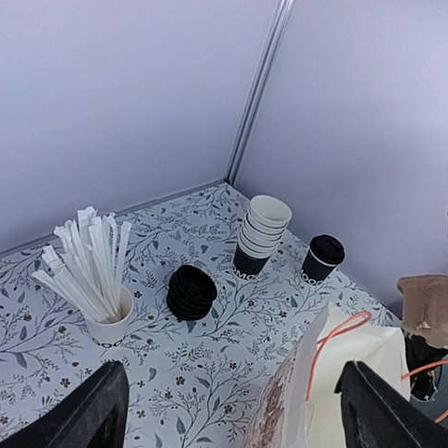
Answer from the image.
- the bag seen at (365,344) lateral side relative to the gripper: right
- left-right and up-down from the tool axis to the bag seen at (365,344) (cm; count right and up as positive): [17.0, -21.8]
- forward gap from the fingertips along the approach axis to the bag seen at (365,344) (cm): 20.0
